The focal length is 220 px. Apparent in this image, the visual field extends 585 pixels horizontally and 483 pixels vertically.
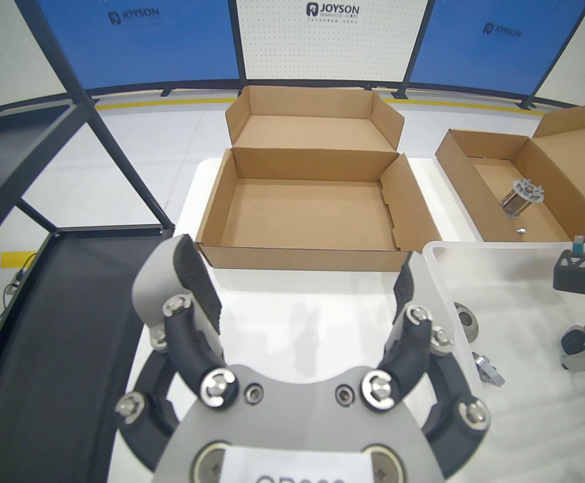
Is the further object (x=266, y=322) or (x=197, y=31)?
(x=197, y=31)

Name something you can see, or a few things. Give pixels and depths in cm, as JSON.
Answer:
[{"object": "smooth white table", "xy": [292, 320], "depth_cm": 29.1}]

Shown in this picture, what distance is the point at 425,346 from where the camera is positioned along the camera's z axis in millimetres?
70

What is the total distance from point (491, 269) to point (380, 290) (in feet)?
0.531

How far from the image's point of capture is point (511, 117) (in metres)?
1.698

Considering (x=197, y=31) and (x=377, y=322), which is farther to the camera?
(x=197, y=31)

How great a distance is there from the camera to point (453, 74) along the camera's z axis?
166.0 centimetres

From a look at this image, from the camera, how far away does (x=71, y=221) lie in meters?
1.168

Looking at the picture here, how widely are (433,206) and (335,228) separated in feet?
0.656

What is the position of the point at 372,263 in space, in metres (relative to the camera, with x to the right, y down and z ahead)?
(0.120, 0.027, 0.306)

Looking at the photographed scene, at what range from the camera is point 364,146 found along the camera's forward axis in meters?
0.429

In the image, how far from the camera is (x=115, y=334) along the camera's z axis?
1.433ft

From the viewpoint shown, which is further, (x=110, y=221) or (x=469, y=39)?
(x=469, y=39)

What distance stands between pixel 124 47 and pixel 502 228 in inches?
89.50

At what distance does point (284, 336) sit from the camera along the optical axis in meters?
0.280

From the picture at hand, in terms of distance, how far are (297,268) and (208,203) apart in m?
0.161

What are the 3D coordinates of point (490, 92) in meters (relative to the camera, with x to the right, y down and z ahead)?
(1.795, -1.341, 1.754)

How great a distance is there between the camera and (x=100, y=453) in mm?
314
